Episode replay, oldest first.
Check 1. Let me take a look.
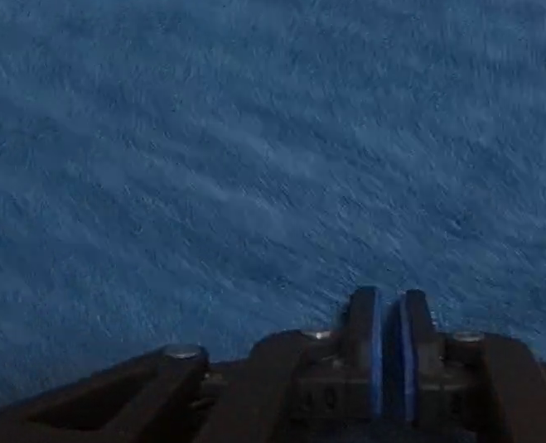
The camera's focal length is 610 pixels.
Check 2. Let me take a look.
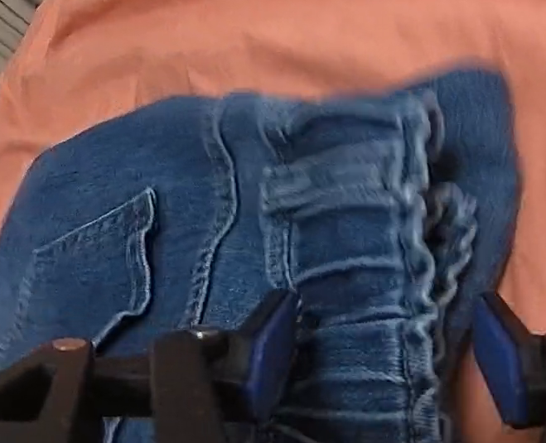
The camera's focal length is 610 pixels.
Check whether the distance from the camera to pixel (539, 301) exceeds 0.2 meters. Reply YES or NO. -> NO
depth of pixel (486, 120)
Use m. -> 0.189
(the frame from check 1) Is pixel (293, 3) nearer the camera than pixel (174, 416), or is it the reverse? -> pixel (174, 416)
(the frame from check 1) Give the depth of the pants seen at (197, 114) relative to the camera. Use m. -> 0.190
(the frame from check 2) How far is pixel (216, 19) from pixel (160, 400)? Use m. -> 0.312
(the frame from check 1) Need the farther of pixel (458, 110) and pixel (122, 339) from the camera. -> pixel (458, 110)
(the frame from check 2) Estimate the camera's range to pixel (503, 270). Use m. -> 0.180
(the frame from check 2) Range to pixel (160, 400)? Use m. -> 0.082
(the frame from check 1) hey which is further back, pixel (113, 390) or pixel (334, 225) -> pixel (334, 225)
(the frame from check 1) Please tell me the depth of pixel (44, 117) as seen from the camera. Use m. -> 0.192
